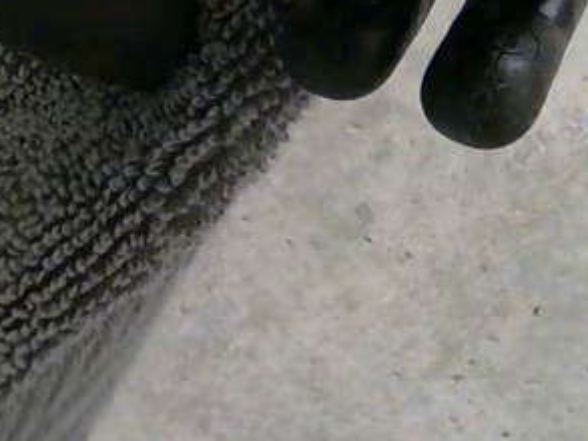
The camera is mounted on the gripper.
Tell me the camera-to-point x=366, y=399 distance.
62.1 centimeters
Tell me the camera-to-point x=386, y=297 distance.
61.9 centimeters
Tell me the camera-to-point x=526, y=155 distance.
60.2 centimeters
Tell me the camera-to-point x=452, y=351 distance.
61.1 centimeters
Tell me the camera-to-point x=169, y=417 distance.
64.7 centimeters
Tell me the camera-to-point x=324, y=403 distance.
62.6 centimeters
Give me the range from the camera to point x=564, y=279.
59.7 centimeters
